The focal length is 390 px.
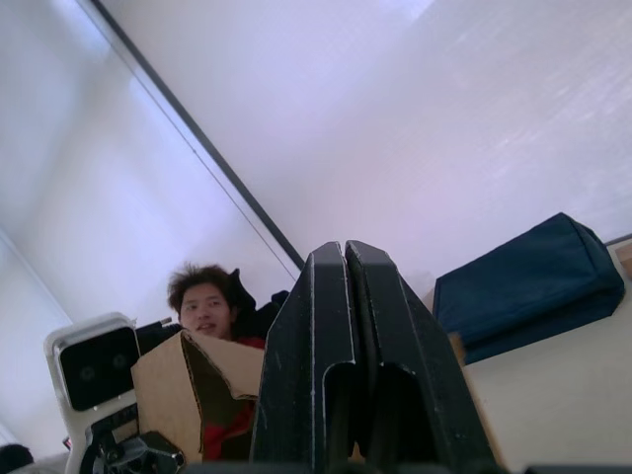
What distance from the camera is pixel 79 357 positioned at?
20.9cm

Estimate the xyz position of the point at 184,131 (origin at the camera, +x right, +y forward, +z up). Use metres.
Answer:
(-0.415, 1.220, 0.331)

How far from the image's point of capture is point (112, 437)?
0.201 metres

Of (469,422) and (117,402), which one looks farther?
(117,402)

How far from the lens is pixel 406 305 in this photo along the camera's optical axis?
0.070 m

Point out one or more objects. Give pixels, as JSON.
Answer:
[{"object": "navy bag", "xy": [533, 287]}]

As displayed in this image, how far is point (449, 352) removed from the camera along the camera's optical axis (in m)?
0.065

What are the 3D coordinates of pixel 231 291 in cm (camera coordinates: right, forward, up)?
(-20.8, 96.5, -13.8)

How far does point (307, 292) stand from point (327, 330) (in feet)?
0.041

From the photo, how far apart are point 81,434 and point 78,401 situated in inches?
0.66

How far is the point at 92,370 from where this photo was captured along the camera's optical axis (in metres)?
0.213

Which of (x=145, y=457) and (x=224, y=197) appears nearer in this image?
(x=145, y=457)

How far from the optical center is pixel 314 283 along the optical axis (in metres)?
0.075

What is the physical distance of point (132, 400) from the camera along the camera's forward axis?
0.731 feet

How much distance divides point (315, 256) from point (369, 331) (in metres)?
0.026

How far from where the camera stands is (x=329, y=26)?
3.092ft

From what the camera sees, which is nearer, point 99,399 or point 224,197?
point 99,399

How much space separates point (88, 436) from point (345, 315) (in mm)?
205
